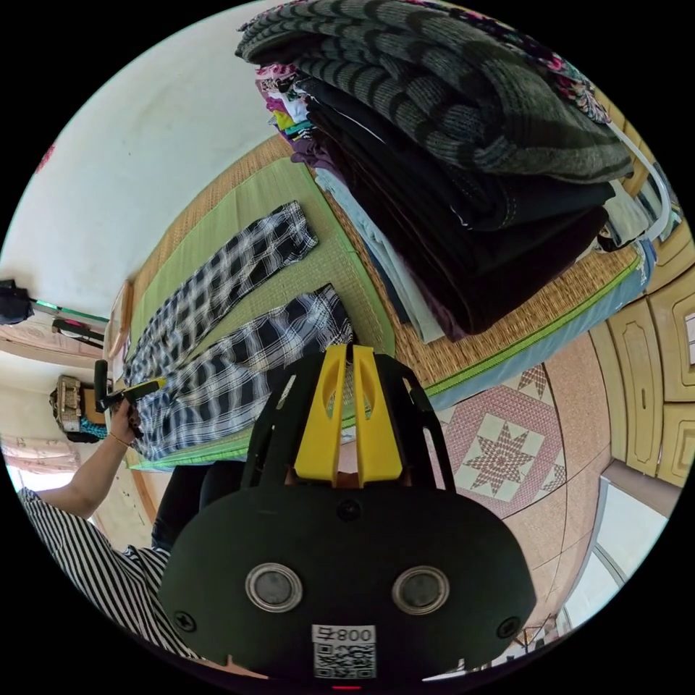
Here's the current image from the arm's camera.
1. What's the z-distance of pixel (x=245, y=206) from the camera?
Pixel (x=245, y=206) sits about 36.6 cm away.
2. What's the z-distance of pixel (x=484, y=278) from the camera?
Pixel (x=484, y=278) sits about 11.5 cm away.
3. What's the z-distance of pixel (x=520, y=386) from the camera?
Pixel (x=520, y=386) sits about 56.9 cm away.
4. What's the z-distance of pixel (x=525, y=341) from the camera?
Pixel (x=525, y=341) sits about 18.2 cm away.
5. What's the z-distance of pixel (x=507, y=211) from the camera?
Pixel (x=507, y=211) sits about 7.0 cm away.
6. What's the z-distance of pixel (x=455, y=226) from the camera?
Pixel (x=455, y=226) sits about 11.0 cm away.
